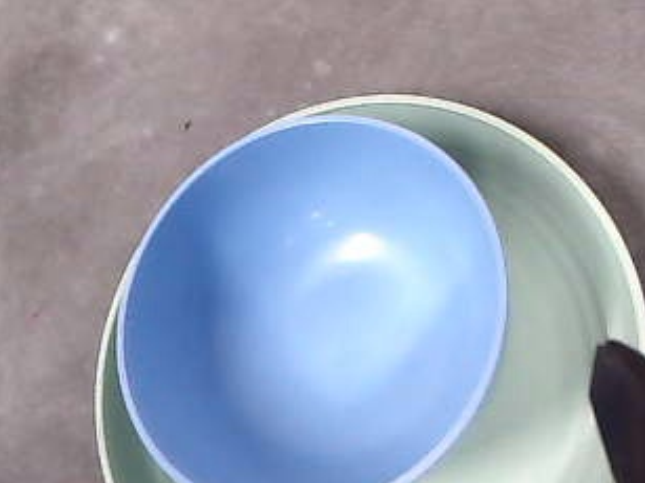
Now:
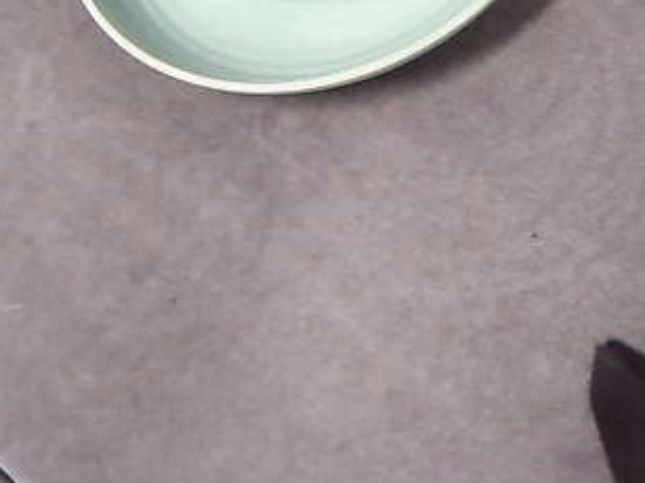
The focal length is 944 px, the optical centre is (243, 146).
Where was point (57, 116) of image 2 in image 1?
[20, 409]
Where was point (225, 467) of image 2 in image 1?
out of view
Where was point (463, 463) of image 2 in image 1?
out of view
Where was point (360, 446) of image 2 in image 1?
out of view
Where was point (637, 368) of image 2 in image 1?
on the gripper
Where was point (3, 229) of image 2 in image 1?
out of view
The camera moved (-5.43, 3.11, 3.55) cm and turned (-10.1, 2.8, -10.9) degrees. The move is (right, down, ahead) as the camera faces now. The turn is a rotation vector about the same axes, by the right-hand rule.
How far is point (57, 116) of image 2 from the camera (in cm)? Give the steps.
In image 1: (20, 409)
Lens distortion: small
Corrected for the turn = (20, 409) rotated by (10.1, -2.8, 10.9) degrees = (-52, 190)
Disparity in x = -52 - 57 = -109 px
Pixels from centre = -52 - 243 = -295 px
Depth = (focal length * move right - pixels from centre * move ahead) / disparity = (944 * (-5.43) - (-295) * 3.55) / (-109) = (-5125.92 - (-1047.25)) / (-109) = -4078.67 / (-109) = 37.4 cm
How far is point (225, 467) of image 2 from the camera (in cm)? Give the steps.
In image 1: out of view, so can't triangulate
Depth by eye ~ 30.5 cm
